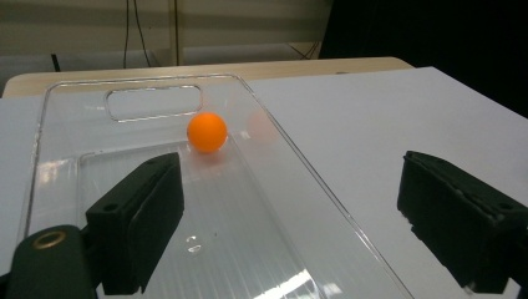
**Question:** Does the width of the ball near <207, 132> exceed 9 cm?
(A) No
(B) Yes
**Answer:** A

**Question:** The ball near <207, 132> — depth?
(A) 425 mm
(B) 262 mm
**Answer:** B

